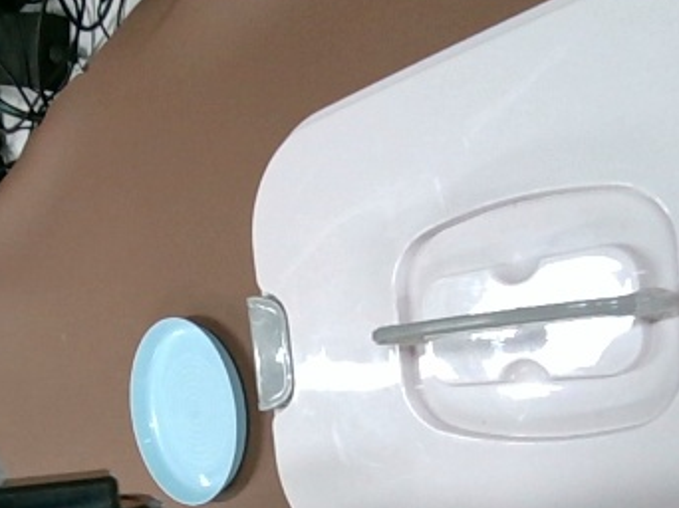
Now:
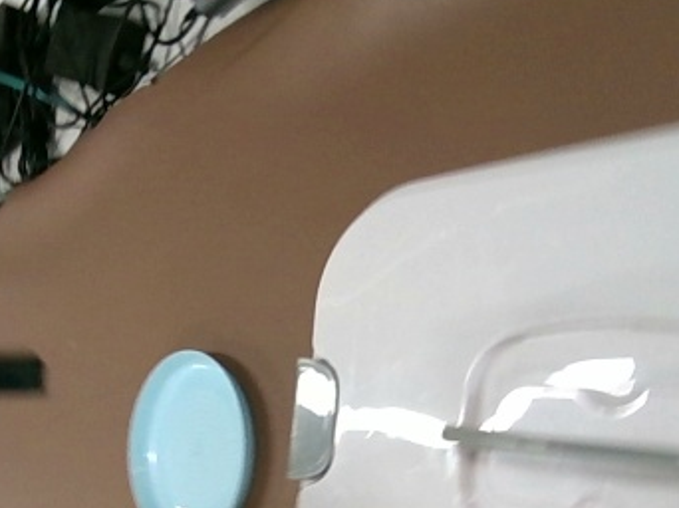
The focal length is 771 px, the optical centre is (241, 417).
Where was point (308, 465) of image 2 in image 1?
[275, 394]
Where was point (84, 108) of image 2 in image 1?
[27, 108]
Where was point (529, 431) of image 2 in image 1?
[448, 316]
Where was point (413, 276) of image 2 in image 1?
[331, 199]
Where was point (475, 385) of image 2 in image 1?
[402, 287]
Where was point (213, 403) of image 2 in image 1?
[200, 364]
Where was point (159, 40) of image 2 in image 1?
[82, 27]
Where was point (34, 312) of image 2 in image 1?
[22, 314]
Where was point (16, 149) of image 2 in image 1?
out of view
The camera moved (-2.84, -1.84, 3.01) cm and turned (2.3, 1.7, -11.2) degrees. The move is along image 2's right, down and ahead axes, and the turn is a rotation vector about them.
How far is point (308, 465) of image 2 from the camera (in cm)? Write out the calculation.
In image 1: (275, 394)
Lens distortion: small
Without the rotation = (275, 394) rotated by (-2.3, -1.7, 11.2) degrees = (253, 430)
Shift in x = 253 - 308 = -55 px
Pixels from centre = 253 - 241 = 12 px
Depth = (focal length * move right - pixels from centre * move ahead) / shift = (771 * (-2.84) - 12 * 3.01) / (-55) = (-2189.64 - 36.12) / (-55) = -2225.76 / (-55) = 40.5 cm
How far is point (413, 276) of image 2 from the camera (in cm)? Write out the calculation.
In image 1: (331, 199)
Lens distortion: small
Without the rotation = (331, 199) rotated by (-2.3, -1.7, 11.2) degrees = (344, 252)
Shift in x = 344 - 413 = -69 px
Pixels from centre = 344 - 241 = 103 px
Depth = (focal length * move right - pixels from centre * move ahead) / shift = (771 * (-2.84) - 103 * 3.01) / (-69) = (-2189.64 - 310.03) / (-69) = -2499.67 / (-69) = 36.2 cm
